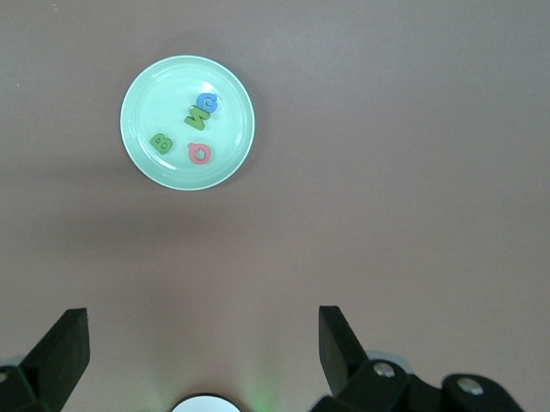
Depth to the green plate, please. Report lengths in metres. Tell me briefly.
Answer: 0.581 m from the camera.
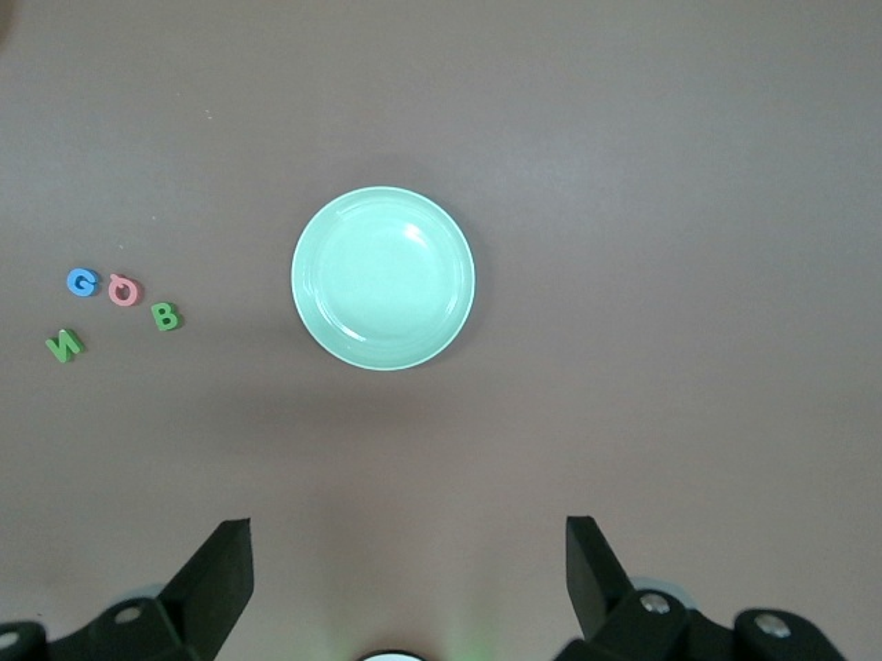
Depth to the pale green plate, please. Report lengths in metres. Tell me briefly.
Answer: 0.597 m from the camera.
